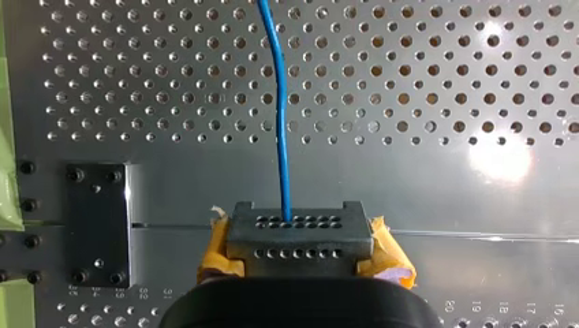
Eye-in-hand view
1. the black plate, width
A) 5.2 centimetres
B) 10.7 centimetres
A) 5.2 centimetres
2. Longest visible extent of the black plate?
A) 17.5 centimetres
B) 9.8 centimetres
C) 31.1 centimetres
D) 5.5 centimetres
B) 9.8 centimetres
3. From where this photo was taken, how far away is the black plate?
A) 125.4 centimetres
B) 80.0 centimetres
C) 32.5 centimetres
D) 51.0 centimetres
C) 32.5 centimetres
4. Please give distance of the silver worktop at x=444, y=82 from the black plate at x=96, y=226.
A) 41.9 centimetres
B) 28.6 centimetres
B) 28.6 centimetres
